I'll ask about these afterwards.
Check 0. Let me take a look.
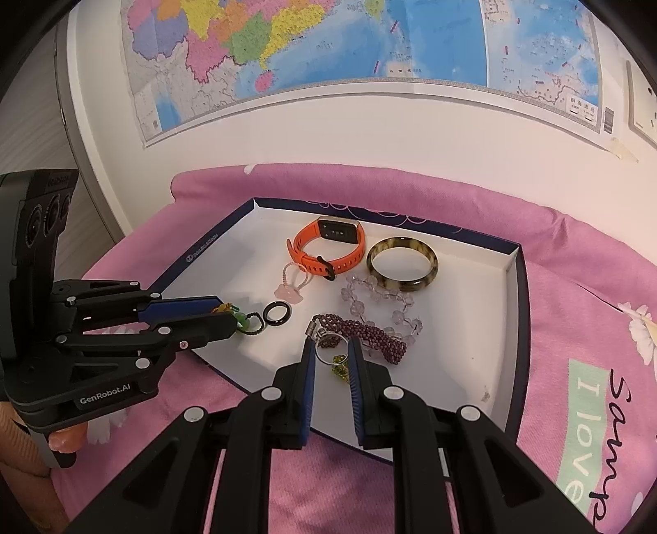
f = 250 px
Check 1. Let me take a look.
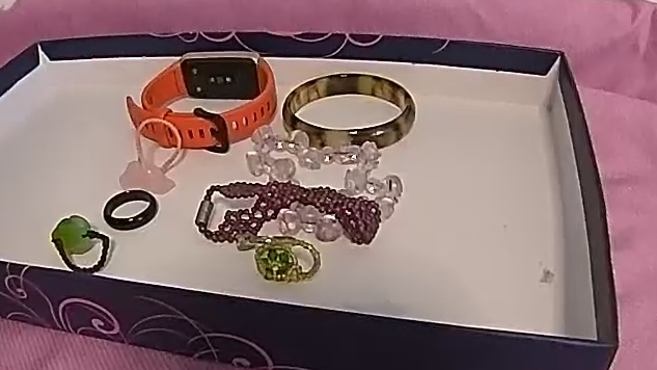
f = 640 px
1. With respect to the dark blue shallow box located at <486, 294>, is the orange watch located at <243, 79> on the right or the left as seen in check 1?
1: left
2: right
1: left
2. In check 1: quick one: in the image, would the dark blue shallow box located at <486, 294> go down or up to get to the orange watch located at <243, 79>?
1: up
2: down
1: up
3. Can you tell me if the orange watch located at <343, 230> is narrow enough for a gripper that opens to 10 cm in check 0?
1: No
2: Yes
2: Yes
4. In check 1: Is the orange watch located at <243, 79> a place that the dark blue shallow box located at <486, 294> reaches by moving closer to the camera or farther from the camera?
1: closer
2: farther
2: farther
